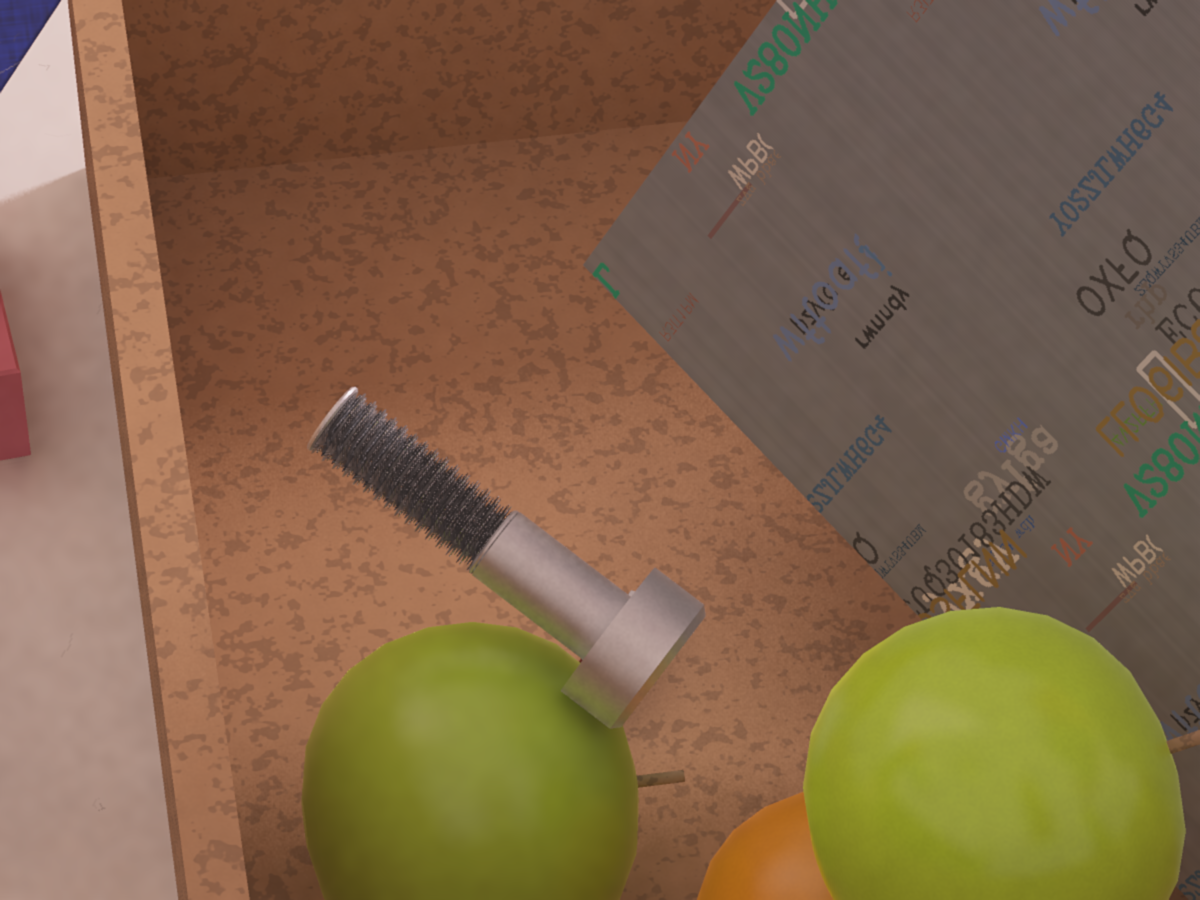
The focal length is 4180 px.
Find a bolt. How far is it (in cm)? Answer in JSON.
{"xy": [519, 561], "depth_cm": 81.0}
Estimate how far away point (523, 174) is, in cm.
103.5
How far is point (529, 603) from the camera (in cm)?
81.1
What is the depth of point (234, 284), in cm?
100.6
